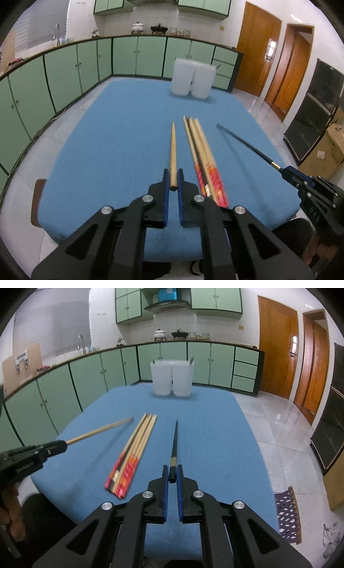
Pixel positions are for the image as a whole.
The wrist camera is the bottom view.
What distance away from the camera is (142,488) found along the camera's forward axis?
0.196 meters

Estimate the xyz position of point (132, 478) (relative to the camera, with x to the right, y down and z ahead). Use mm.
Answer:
(-67, 75, 211)

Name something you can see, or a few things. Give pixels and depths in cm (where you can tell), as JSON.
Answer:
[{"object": "twin white holders", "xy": [182, 379], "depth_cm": 42.9}, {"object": "table run green cabinets", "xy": [90, 374], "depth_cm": 131.2}, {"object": "black chopstick", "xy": [175, 445]}]

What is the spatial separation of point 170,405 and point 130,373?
2.052 metres

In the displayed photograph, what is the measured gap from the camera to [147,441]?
0.935 ft

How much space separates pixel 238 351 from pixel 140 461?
2045mm

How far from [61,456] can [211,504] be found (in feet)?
1.172

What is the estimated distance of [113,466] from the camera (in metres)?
0.230

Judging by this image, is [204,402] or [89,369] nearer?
[204,402]

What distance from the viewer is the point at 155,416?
1.170 ft

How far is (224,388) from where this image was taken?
1.936 metres

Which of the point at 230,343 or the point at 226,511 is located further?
the point at 230,343

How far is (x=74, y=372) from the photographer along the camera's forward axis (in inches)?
42.88

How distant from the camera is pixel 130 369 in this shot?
2017 mm

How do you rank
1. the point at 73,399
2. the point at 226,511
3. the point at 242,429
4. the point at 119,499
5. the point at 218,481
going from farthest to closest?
the point at 73,399 → the point at 242,429 → the point at 218,481 → the point at 119,499 → the point at 226,511

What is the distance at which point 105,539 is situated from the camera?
40 millimetres

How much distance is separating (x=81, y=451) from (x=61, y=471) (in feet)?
0.236

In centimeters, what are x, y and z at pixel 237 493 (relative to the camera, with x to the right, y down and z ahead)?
(10.5, 9.5, 17.9)
